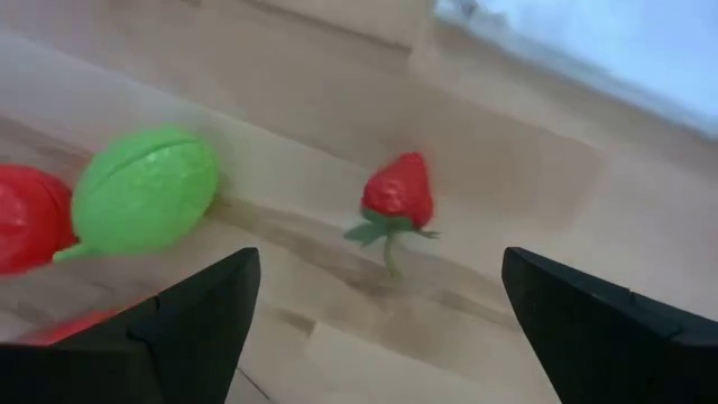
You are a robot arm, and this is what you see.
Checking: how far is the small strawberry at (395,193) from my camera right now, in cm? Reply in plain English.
In this image, the depth of the small strawberry at (395,193) is roughly 14.8 cm.

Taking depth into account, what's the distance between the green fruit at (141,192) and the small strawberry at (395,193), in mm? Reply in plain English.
The distance of the green fruit at (141,192) from the small strawberry at (395,193) is about 103 mm.

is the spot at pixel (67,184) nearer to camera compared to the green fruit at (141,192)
no

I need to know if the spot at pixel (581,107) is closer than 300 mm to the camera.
yes

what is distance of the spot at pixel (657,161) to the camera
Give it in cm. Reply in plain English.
In this image, the depth of the spot at pixel (657,161) is roughly 15.8 cm.

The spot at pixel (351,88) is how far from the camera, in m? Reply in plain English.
The spot at pixel (351,88) is at a depth of 0.169 m.

